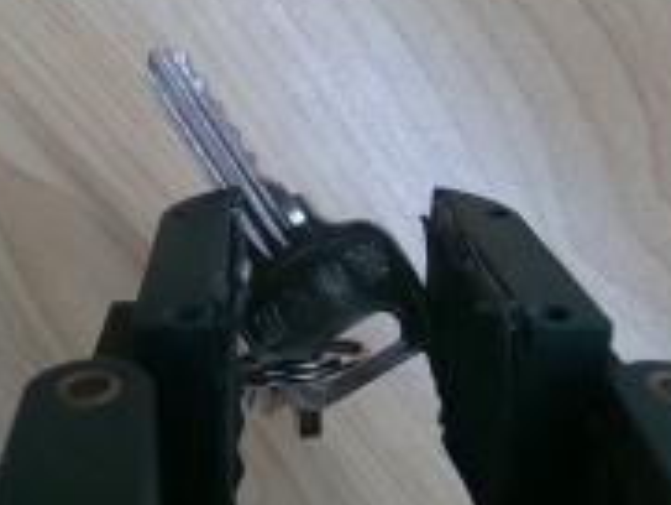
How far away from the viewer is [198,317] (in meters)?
0.08

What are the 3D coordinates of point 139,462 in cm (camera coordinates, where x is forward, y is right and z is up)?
(6.1, -1.5, -1.6)

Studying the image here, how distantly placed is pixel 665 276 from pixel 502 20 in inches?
2.83

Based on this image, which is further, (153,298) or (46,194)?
(46,194)

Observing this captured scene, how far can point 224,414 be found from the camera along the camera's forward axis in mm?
78

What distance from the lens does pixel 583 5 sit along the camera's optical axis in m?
0.20

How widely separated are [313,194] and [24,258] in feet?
0.22

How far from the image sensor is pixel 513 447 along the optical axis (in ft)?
0.26

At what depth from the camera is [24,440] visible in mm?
62

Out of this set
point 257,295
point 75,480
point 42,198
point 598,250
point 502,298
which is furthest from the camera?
point 598,250

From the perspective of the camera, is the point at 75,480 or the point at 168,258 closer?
the point at 75,480

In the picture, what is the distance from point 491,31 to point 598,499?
0.447 ft

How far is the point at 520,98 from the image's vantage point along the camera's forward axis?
0.19m

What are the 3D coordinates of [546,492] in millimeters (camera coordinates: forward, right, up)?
(82, 20, -23)

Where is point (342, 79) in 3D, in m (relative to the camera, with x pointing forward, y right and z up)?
(0.186, 0.001, 0.040)

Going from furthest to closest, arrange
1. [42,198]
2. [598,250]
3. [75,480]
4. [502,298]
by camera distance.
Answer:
[598,250]
[42,198]
[502,298]
[75,480]

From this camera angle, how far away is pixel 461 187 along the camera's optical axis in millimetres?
191

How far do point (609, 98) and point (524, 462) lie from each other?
0.448 ft

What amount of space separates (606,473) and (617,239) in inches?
5.09

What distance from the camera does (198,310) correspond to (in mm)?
78

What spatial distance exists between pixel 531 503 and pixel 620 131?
135 millimetres

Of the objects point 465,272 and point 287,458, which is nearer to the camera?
point 465,272

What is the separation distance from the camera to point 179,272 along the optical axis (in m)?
0.08
